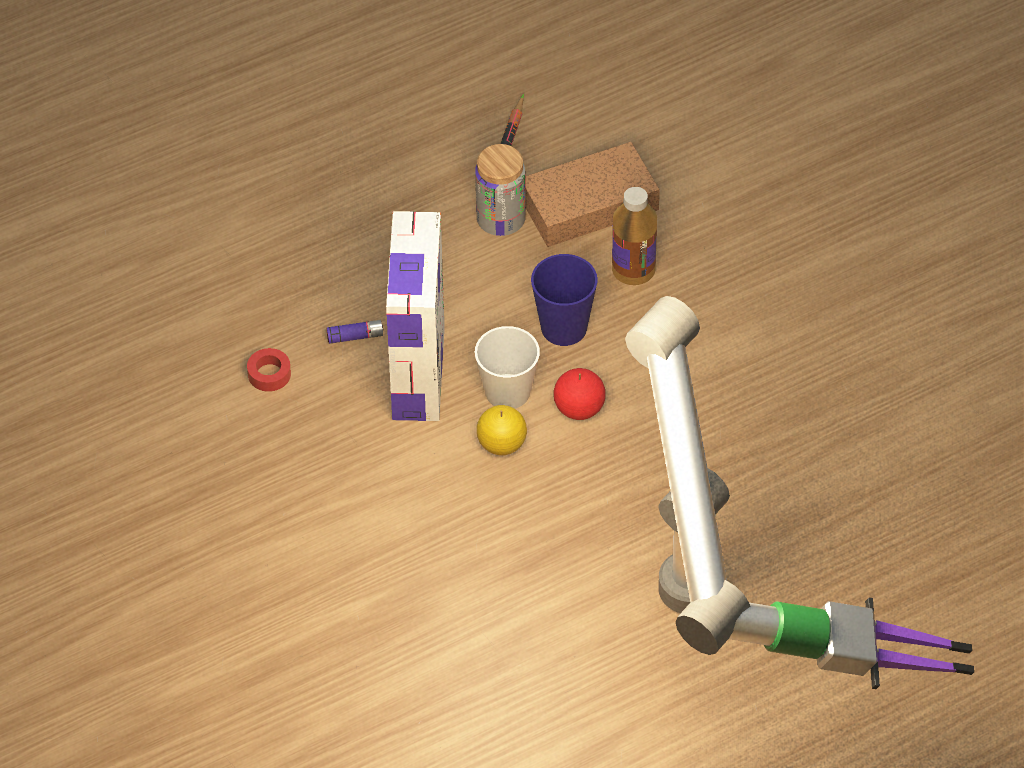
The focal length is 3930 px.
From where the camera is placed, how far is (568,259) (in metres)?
4.957

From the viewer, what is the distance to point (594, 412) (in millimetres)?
4891

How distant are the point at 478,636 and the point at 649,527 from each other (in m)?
0.263

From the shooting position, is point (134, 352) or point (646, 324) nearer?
point (646, 324)

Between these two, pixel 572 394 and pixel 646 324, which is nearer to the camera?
pixel 646 324

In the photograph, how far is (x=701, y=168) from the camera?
16.957ft

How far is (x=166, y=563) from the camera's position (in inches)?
188.55

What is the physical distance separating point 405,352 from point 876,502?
1.997 feet

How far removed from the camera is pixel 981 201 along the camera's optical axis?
5.130m

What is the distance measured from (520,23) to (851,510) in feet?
2.989

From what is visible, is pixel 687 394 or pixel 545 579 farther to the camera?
pixel 545 579

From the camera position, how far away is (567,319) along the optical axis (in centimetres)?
493.4

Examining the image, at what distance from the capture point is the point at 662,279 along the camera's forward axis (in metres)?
5.055

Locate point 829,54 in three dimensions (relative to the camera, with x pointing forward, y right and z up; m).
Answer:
(5.290, 0.428, 0.444)

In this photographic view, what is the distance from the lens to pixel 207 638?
472.2 cm

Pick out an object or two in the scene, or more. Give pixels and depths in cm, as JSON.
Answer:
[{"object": "cup", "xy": [564, 297], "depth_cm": 500.4}]

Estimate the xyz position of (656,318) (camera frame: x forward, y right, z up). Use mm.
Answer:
(4390, 162, 73)

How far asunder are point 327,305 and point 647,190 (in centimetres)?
44.2
